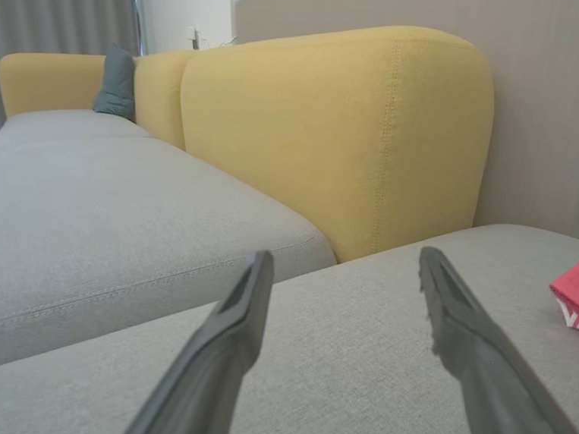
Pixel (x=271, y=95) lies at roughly 0.841 m from the camera.
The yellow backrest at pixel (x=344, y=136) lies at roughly 0.634 m from the camera.
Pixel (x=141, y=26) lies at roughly 3.204 m from the camera.
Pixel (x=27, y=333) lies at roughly 0.431 m from the camera.
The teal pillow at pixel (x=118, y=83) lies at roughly 2.158 m from the camera.
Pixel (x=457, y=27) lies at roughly 0.742 m from the camera.
